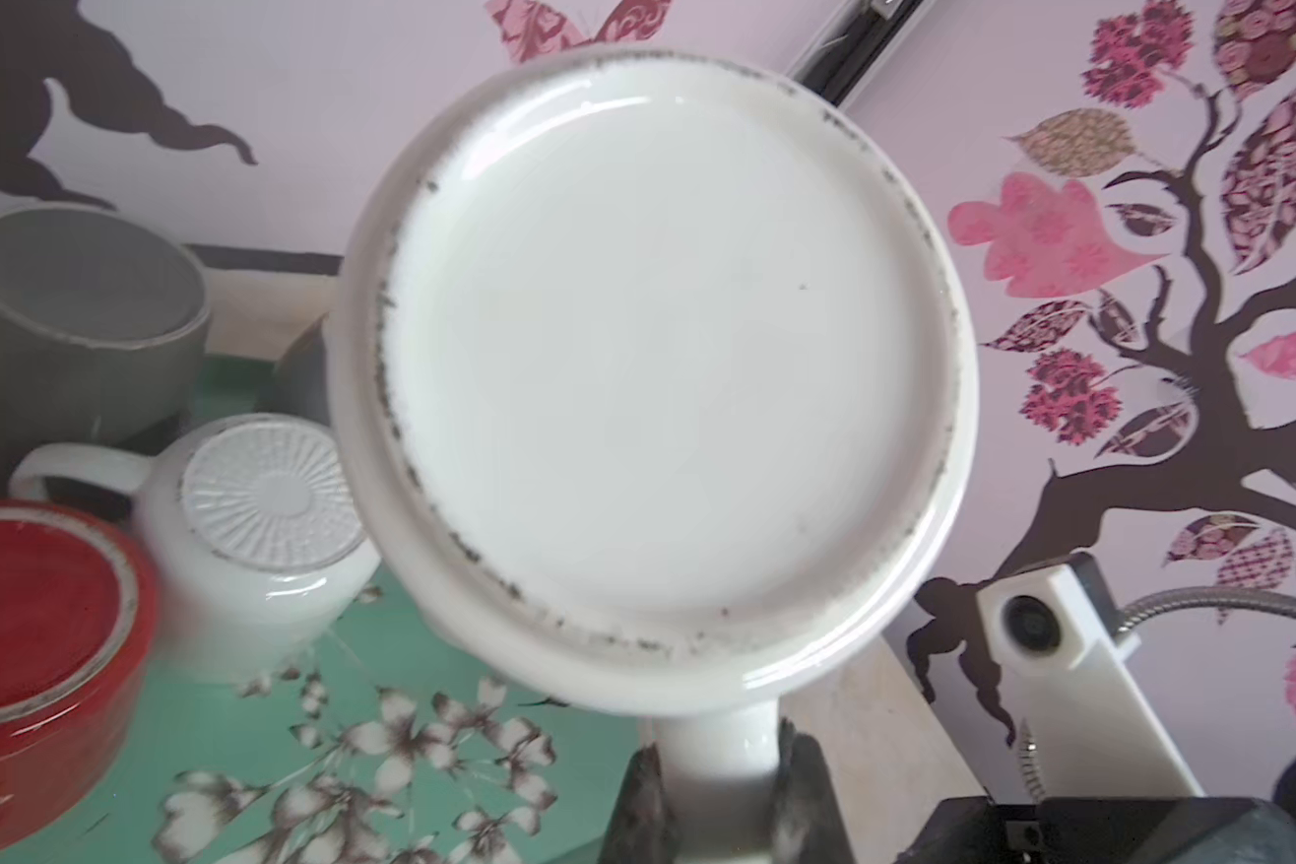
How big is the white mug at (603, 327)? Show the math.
Actual size ~ 7.2 cm
Opposite edges: (428, 127), (872, 636)
Apparent size = sqrt((872 - 428)**2 + (636 - 127)**2) = 675 px
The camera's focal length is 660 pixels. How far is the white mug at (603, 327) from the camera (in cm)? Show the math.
Depth = focal length * actual size / apparent size = 660 * 7.2 / 675 = 7.0 cm
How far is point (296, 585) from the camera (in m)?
0.266
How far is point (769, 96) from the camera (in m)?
0.086
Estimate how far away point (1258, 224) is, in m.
0.549
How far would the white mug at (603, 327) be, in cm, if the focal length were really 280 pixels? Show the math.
Depth = focal length * actual size / apparent size = 280 * 7.2 / 675 = 3.0 cm
